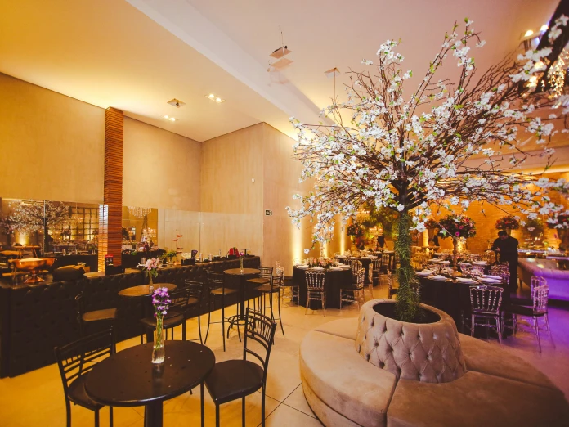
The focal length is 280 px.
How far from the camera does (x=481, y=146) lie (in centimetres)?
254

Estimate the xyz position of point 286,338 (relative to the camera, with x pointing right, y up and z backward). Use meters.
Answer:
(0.02, -2.08, -4.61)

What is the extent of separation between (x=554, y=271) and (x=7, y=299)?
10510mm

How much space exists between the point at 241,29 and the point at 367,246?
1126cm

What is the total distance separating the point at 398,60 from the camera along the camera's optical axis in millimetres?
2561

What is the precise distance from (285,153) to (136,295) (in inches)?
242

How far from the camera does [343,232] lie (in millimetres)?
12244

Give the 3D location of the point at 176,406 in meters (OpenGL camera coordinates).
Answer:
(-1.14, -2.04, -2.87)

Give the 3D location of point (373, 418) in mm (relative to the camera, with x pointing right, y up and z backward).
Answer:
(666, -1547, -2113)

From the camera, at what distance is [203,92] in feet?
19.0

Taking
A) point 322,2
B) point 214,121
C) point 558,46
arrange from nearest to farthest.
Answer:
point 558,46, point 322,2, point 214,121

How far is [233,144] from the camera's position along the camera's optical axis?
27.2 feet

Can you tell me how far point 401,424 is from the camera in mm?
1992

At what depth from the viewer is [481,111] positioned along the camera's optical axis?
2.37 meters

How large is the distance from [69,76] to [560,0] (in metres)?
8.06

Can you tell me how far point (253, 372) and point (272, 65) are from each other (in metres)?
5.29

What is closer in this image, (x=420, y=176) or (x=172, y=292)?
(x=420, y=176)

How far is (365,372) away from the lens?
8.28 feet

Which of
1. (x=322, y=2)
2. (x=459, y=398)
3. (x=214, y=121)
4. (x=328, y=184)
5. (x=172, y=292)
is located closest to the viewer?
(x=459, y=398)

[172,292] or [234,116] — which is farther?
[234,116]

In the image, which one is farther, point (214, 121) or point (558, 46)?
point (214, 121)

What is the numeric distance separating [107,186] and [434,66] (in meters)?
6.85

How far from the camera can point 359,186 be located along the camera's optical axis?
2599 millimetres
